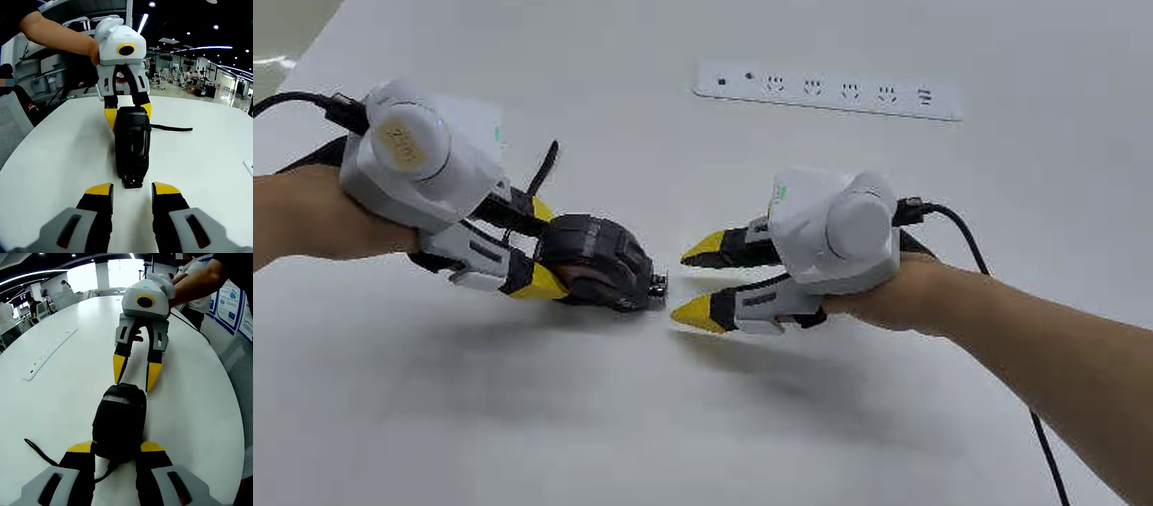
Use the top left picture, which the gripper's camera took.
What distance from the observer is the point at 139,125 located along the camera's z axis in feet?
0.43

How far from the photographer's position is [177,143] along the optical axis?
0.719 feet

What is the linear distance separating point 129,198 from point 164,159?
9.2 centimetres

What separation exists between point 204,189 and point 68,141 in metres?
0.28

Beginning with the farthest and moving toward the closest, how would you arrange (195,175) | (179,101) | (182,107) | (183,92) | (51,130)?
(183,92) > (179,101) > (182,107) > (51,130) > (195,175)

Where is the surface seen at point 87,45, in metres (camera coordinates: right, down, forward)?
(-0.087, -0.175, 0.185)

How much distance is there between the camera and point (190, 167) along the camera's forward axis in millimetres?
161

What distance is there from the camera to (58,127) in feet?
0.91

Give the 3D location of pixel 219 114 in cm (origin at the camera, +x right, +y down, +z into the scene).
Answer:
(41.1, -5.9, 37.4)

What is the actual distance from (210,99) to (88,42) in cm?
481.5

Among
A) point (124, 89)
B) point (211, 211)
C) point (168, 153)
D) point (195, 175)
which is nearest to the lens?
point (211, 211)

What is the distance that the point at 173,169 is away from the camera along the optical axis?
16.1 centimetres

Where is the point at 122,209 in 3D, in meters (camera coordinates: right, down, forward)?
(-0.007, 0.101, 0.110)

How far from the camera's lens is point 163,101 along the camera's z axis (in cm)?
45.8

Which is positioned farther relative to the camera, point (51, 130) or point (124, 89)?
point (124, 89)

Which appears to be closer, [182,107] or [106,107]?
[106,107]

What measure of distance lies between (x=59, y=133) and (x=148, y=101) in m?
0.23

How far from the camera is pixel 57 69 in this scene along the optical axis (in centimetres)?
108.5

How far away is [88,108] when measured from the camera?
1.267 feet

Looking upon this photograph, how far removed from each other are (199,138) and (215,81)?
19.529 ft

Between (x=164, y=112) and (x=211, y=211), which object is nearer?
(x=211, y=211)

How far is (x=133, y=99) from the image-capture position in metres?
0.20

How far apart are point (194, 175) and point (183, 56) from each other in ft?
21.41
